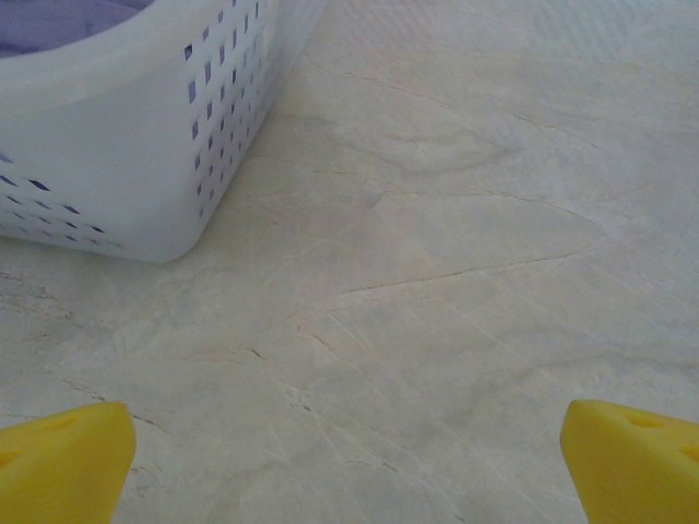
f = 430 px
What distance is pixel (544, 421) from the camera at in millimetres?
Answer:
139 mm
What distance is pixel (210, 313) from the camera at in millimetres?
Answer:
164 mm
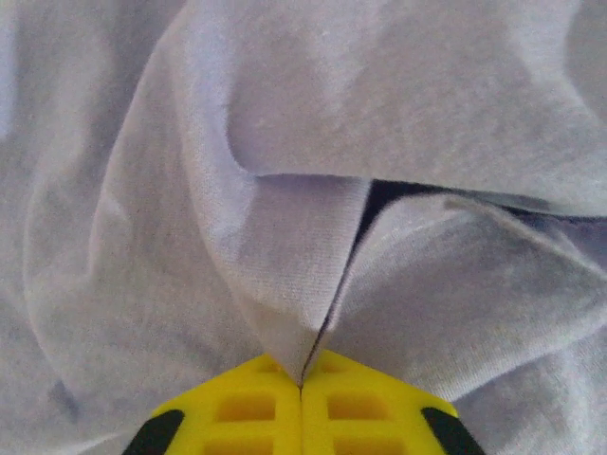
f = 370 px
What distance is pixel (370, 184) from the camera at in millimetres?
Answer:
72 mm
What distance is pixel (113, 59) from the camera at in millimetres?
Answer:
98 mm
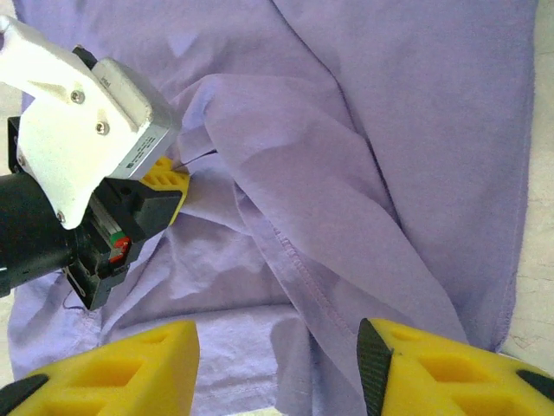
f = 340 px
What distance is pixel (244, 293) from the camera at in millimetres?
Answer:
248 mm
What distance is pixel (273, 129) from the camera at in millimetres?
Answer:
217 mm
